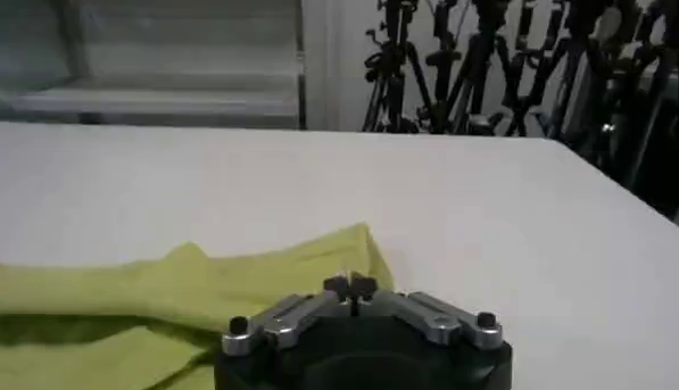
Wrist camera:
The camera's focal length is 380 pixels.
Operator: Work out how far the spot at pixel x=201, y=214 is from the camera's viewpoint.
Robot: 37.9 cm
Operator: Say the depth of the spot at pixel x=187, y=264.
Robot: 29.0 cm
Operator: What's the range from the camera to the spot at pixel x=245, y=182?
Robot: 44.5 cm
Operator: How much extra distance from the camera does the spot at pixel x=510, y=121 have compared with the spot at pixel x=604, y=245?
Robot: 102.1 cm
